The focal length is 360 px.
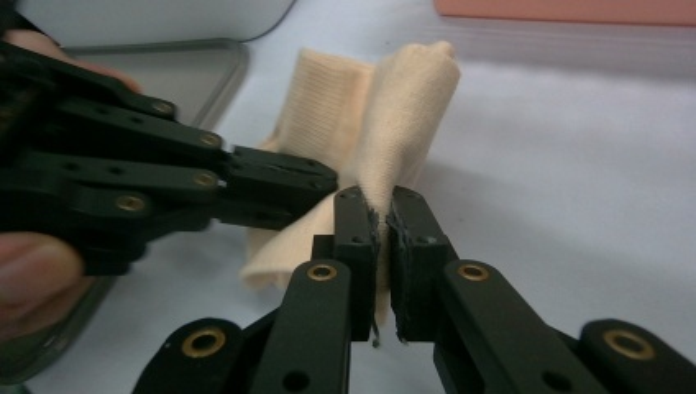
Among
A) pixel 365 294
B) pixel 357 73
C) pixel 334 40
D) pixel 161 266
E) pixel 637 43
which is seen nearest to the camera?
pixel 365 294

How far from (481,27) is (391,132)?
0.127 metres

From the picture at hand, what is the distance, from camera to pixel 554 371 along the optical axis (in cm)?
4.7

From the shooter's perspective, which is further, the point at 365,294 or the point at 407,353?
the point at 407,353

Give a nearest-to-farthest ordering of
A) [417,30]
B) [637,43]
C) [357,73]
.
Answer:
[357,73], [637,43], [417,30]

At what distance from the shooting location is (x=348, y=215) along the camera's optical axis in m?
0.086

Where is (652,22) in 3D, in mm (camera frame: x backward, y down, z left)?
(-145, -71, -125)

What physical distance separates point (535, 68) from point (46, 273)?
18.7cm

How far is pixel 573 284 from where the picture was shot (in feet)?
0.363

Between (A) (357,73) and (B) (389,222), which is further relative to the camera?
(A) (357,73)

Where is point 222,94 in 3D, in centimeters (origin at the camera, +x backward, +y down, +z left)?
(-22.7, -6.5, 7.9)

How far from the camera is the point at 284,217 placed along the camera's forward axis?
0.366 feet

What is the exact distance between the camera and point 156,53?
0.965 feet

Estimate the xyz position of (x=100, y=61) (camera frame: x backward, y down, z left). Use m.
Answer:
(-0.328, -0.125, 0.228)

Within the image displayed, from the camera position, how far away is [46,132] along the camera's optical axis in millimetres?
106

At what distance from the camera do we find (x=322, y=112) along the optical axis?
0.415 feet

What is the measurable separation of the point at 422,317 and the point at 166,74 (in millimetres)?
274

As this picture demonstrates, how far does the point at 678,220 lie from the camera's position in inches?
4.31

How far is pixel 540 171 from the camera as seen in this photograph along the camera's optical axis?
13.3cm

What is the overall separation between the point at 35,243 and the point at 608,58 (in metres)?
0.205

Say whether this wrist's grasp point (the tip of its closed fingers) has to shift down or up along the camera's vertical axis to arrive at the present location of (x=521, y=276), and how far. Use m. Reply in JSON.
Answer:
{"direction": "down", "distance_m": 0.020}

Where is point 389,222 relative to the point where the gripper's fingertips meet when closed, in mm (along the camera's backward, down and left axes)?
(21, 0, -2)

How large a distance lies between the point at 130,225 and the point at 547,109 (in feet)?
0.506

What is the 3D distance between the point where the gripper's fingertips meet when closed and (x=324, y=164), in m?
0.028

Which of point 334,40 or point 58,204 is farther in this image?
point 334,40

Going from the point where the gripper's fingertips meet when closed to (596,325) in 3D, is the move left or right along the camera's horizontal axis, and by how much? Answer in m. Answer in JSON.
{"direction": "right", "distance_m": 0.031}

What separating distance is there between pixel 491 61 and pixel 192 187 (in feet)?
0.475
